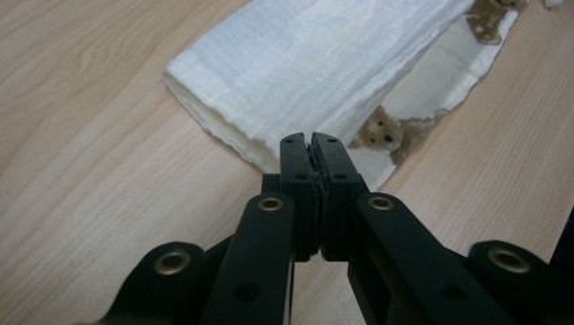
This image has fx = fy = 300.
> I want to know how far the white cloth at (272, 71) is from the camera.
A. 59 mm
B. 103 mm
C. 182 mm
C.
